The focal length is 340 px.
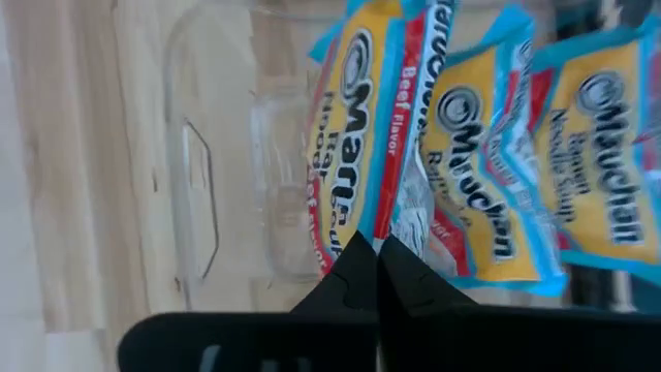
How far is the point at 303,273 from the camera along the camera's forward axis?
253mm

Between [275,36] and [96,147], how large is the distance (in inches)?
6.16

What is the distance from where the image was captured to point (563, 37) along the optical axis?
0.249 metres

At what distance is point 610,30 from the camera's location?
181 millimetres

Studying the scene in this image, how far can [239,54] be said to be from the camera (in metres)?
0.247

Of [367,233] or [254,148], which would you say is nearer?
[367,233]

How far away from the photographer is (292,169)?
0.251 m

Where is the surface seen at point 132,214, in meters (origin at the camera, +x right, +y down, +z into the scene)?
(-0.151, 0.020, 0.248)

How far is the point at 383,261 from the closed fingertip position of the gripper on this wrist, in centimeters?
2.8

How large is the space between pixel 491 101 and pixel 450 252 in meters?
0.088

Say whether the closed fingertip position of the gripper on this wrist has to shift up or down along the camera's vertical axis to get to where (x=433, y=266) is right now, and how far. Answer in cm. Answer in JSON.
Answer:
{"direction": "down", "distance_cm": 3.0}

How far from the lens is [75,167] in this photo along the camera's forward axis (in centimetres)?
24.6

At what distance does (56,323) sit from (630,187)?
1.274ft

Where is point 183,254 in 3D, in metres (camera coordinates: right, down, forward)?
(-0.114, 0.050, 0.250)

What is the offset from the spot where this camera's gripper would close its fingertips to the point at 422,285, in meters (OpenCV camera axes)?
(0.007, 0.001, -0.041)

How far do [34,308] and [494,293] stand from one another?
34.8cm

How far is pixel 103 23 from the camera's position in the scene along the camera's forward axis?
0.243 meters

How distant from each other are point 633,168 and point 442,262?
0.368 feet

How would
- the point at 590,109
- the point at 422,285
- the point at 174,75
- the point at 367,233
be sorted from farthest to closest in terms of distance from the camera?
the point at 174,75 → the point at 590,109 → the point at 367,233 → the point at 422,285

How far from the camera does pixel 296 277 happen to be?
0.253 m

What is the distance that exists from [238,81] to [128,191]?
11.6 centimetres

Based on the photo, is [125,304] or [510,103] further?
[125,304]

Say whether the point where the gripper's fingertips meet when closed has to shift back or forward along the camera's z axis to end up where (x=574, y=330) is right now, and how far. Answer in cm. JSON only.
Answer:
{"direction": "back", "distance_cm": 7.4}

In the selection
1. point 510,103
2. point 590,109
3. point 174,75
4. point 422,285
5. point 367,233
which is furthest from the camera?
point 174,75

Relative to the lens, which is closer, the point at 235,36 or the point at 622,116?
the point at 622,116

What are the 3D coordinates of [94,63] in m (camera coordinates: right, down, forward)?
(-0.178, -0.092, 0.244)

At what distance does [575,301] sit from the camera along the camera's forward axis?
0.246 m
